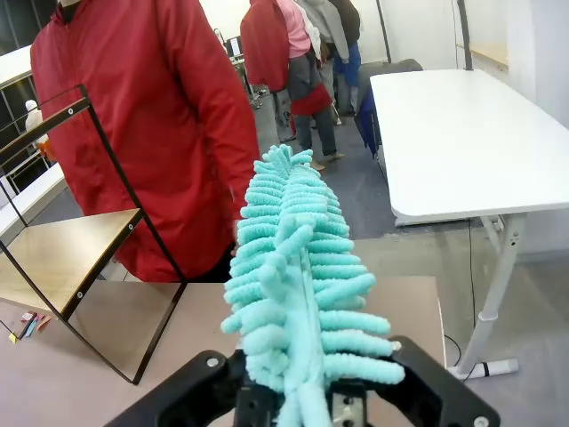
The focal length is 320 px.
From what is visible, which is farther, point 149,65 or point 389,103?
point 389,103

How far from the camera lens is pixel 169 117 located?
0.585 m

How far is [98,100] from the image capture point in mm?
526

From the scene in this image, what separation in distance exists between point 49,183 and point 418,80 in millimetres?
2091

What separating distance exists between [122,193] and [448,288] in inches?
51.94

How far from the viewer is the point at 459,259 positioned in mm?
1399

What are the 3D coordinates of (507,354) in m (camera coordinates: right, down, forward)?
(0.849, 0.505, 0.940)

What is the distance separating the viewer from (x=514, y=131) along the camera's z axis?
674 mm

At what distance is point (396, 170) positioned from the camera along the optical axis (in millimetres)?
650

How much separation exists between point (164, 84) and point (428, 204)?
0.540 metres

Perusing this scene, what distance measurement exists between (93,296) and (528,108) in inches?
51.38

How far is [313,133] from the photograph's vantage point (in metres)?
2.956

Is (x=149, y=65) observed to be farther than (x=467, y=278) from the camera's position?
No

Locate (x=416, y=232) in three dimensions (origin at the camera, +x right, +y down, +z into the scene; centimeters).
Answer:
(71.2, 5.5, 163.9)

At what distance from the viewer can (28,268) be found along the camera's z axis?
391 mm

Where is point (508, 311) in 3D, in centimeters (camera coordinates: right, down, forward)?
(94.5, 37.7, 108.2)

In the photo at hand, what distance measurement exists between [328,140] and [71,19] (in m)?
2.179

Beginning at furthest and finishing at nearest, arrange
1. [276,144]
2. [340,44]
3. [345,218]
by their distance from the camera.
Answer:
1. [276,144]
2. [340,44]
3. [345,218]

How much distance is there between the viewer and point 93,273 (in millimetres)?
339

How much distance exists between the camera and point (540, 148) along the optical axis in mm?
584

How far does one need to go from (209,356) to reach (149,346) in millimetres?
397

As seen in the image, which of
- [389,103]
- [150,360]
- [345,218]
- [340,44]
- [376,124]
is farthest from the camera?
[340,44]

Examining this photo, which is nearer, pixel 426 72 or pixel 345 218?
pixel 426 72
